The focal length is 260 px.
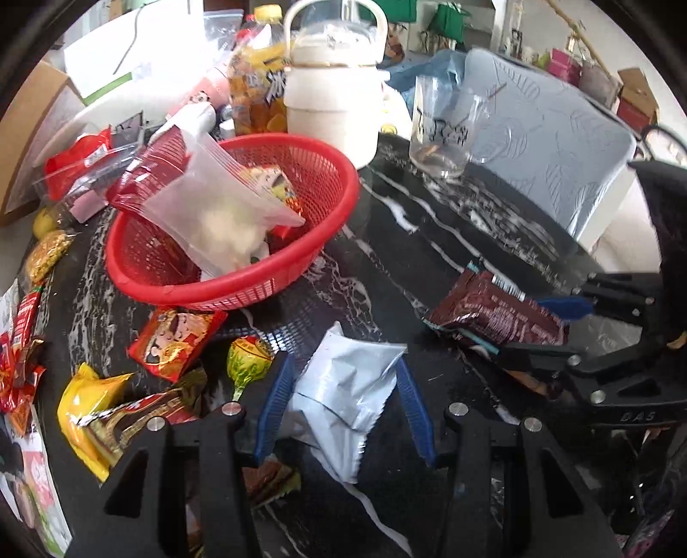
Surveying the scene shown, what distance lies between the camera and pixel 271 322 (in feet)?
0.520

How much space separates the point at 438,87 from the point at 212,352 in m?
0.291

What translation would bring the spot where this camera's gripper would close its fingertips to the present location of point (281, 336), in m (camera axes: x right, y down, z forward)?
(-0.037, -0.007, 0.023)

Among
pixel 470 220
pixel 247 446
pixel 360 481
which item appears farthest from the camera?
pixel 470 220

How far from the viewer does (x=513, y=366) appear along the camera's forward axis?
12.4 centimetres

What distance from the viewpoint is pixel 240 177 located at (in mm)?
144

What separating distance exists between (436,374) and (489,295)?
0.185ft

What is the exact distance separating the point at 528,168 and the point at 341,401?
0.592m

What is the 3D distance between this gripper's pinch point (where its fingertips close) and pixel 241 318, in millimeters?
72

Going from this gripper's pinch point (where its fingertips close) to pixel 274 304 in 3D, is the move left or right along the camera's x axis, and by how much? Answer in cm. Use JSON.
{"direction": "left", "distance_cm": 4.4}

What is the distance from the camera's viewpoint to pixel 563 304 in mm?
131

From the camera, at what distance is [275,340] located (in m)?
0.152

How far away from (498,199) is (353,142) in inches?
7.07

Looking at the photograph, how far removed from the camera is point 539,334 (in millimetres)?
126

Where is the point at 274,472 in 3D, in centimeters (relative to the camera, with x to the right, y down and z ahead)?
(-3.0, 8.0, 9.3)

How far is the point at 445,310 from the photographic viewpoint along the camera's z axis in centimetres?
14.7

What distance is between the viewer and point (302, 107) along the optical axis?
19.2cm

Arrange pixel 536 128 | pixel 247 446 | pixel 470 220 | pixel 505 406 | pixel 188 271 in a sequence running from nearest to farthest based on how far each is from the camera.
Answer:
pixel 247 446
pixel 505 406
pixel 188 271
pixel 470 220
pixel 536 128

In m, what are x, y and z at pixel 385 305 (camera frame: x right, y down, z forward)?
(0.028, 0.009, 0.169)

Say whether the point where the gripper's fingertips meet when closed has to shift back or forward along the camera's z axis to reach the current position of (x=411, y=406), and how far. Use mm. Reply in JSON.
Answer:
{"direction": "back", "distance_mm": 43}

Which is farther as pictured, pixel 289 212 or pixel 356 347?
pixel 289 212

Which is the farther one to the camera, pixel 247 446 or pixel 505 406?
pixel 505 406

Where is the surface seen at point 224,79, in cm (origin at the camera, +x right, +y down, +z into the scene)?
(-20.8, -37.4, 31.8)

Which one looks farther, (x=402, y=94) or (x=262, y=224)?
(x=402, y=94)

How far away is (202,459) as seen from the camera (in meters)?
0.053

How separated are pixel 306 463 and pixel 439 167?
0.302m

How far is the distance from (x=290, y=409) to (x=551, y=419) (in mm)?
167
